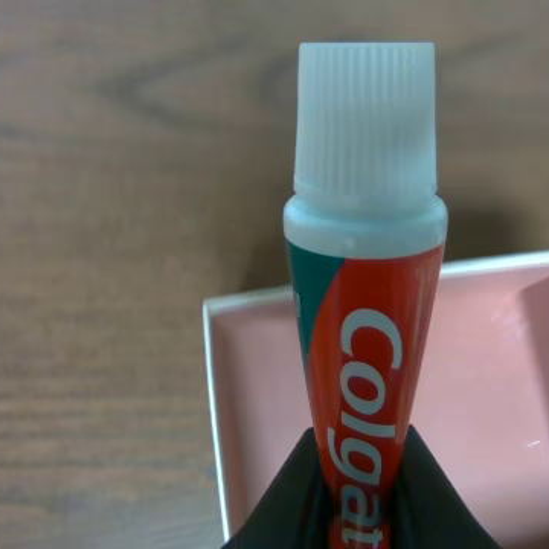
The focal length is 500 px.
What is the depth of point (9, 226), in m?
0.29
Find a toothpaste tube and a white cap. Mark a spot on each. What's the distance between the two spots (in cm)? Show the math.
Toothpaste tube: pixel (366, 211), depth ≈ 5.5 cm
White cap: pixel (366, 83), depth ≈ 5.4 cm
Offset in the image plane ≈ 1.4 cm
Depth offset = 5.5 - 5.4 = 0.1 cm
Distance = sqrt(offset in the image plane^2 + depth offset^2) = sqrt(1.4^2 + 0.1^2) = 1.4 cm
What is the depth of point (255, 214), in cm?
31.4
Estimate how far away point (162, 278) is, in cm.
29.5
